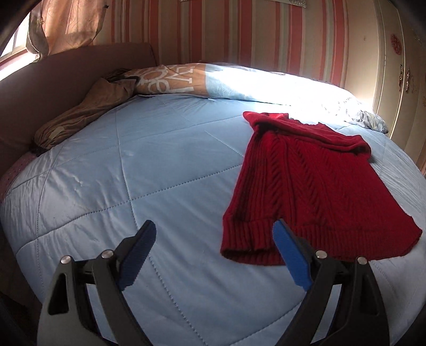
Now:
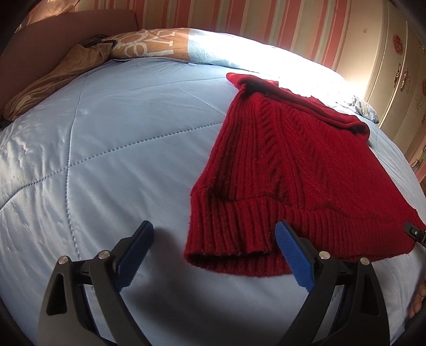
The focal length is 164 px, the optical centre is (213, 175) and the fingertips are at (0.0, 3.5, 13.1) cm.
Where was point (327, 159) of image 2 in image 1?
[323, 185]
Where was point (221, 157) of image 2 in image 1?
[240, 194]
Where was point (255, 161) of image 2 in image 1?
[264, 195]
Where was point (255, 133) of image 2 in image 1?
[265, 172]
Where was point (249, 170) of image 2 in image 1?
[258, 201]
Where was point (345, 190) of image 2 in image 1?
[335, 209]
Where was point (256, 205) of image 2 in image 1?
[261, 224]
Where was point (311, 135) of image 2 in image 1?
[313, 165]
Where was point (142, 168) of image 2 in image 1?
[189, 202]
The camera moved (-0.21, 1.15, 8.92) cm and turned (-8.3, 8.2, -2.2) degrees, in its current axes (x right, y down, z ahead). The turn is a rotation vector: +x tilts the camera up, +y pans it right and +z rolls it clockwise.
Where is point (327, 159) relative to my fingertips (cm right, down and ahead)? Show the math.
Match in image 1: (323, 185)
Lens distortion: large, but it mostly cancels out here
With the camera's turn undone = (323, 185) rotated by (8.3, -8.2, 2.2) degrees = (292, 165)
Disparity in x = 292 - 327 = -35 px
Pixels from centre = 292 - 213 = 79 px
Depth = (focal length * move right - pixels from centre * move ahead) / disparity = (164 * (-0.21) - 79 * 8.92) / (-35) = (-34.44 - 704.68) / (-35) = -739.12 / (-35) = 21.1 cm
Right of the camera: about 17.8 cm
Down from the camera: about -2.5 cm
From the fingertips = (right, down, depth) - fingertips = (17.8, -2.5, 21.1) - (0.0, 3.5, 13.1) = (17.8, -6.0, 8.0) cm
Between the fingers? no
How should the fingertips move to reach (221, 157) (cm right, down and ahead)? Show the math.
Match in image 1: (240, 194)
Lens distortion: small
With the camera's turn undone = (240, 194) rotated by (8.3, -8.2, 2.2) degrees = (216, 171)
Disparity in y = 171 - 157 = 14 px
Pixels from centre = 171 - 175 = -4 px
Depth = (focal length * move down - pixels from centre * move ahead) / disparity = (164 * 1.15 - (-4) * 8.92) / 14 = (188.6 - (-35.68)) / 14 = 224.28 / 14 = 16.0 cm
Right of the camera = (x - centre x) * depth / focal length = (221 - 213) * 16.0 / 164 = 0.8 cm
Down from the camera = (y - centre y) * depth / focal length = (157 - 175) * 16.0 / 164 = -1.8 cm
From the fingertips = (right, down, depth) - fingertips = (0.8, -1.8, 16.0) - (0.0, 3.5, 13.1) = (0.8, -5.3, 2.9) cm
Between the fingers? no
